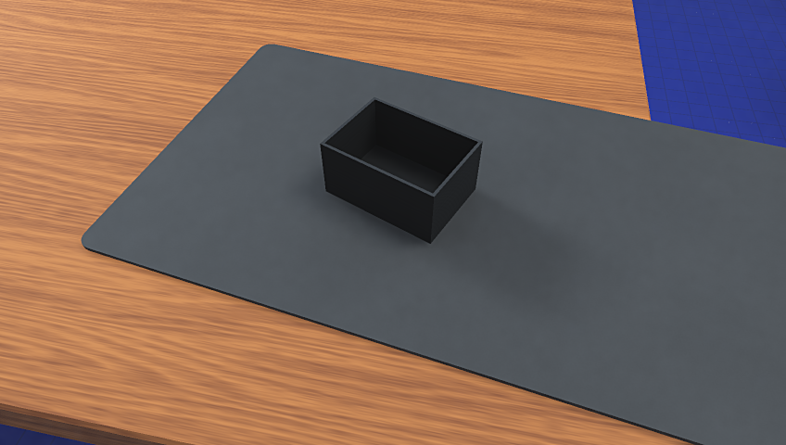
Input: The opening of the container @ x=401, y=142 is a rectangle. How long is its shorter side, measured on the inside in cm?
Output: 5.0
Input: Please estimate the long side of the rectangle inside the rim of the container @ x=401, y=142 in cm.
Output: 7.3
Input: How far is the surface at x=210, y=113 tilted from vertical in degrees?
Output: 90
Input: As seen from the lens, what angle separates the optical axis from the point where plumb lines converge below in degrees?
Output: 42
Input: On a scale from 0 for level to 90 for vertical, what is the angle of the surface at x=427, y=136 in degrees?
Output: 90
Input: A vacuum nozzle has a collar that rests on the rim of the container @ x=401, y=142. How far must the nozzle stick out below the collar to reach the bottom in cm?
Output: 3.7
